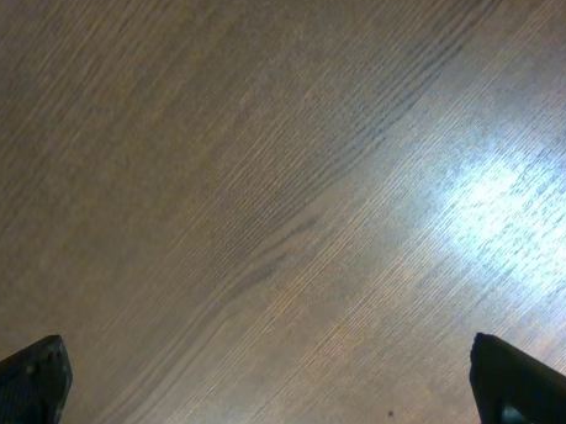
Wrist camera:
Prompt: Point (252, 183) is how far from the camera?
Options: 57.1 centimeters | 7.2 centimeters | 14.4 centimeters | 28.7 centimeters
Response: 28.7 centimeters

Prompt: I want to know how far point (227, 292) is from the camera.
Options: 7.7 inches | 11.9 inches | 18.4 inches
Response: 11.9 inches

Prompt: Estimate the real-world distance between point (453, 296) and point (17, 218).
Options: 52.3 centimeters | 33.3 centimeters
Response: 33.3 centimeters

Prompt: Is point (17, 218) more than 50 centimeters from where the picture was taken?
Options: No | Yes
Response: No

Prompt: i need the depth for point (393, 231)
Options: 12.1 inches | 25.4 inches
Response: 12.1 inches

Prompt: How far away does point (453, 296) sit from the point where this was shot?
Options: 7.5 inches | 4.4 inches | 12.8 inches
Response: 12.8 inches

